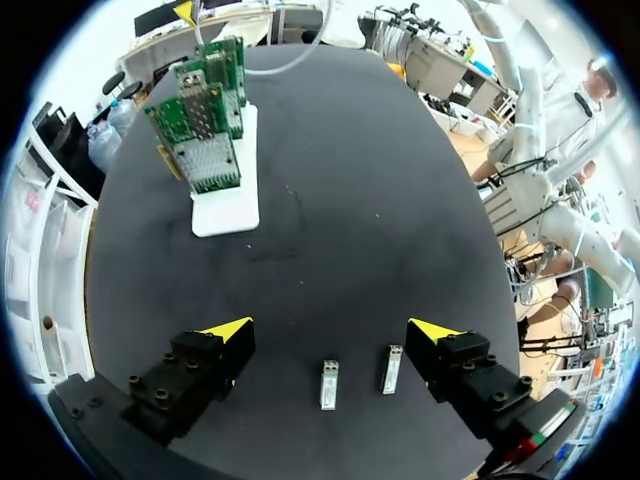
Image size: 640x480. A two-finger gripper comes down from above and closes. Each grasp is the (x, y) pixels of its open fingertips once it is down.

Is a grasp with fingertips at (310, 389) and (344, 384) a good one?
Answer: Yes

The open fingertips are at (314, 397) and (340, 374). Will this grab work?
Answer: No

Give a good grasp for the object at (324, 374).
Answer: [[309, 386], [345, 384]]

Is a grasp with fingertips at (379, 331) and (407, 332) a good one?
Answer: No

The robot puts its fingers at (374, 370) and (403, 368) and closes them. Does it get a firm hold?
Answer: Yes

